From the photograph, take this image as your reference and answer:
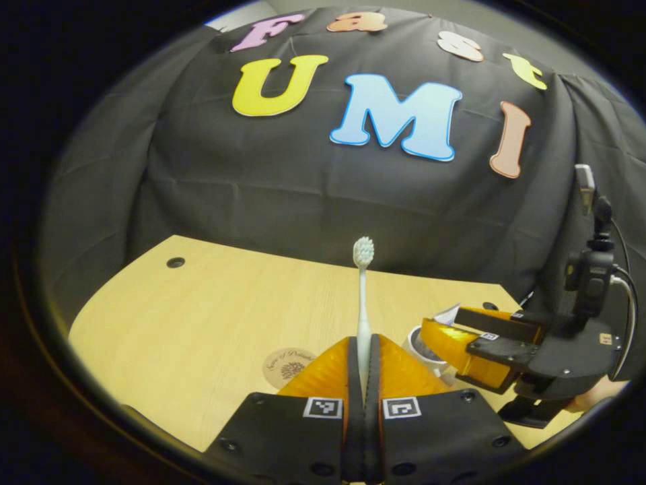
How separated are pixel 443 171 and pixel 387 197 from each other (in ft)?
0.727

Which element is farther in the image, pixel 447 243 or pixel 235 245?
pixel 235 245

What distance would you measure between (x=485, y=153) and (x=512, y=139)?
15.7 cm

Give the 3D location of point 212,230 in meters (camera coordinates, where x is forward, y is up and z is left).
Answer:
(0.886, 0.062, 0.507)

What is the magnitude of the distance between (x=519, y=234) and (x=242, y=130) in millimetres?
1202

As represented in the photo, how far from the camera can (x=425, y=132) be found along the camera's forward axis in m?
0.572

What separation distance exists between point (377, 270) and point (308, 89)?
0.825 meters

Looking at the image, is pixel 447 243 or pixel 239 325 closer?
pixel 239 325

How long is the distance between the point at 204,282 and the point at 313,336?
13.32 inches

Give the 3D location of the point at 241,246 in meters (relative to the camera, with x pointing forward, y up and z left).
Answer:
(0.879, -0.016, 0.350)

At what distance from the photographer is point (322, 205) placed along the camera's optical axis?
0.745m

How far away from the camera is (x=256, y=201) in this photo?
2.593 ft

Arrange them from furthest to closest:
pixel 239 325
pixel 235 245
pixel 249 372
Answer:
pixel 235 245, pixel 239 325, pixel 249 372

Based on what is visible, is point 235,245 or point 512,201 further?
point 235,245

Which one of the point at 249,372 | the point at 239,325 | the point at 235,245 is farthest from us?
the point at 235,245

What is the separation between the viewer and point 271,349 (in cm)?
35.3

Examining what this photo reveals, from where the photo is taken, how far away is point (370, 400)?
6.2cm

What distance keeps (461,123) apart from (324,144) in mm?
490

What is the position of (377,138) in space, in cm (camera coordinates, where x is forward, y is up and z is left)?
(61.9, 39.3, -16.2)

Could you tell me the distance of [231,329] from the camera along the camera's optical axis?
38.6 cm

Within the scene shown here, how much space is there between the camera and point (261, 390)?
0.857 feet

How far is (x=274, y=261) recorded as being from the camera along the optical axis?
0.687m

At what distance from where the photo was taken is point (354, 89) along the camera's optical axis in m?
0.563
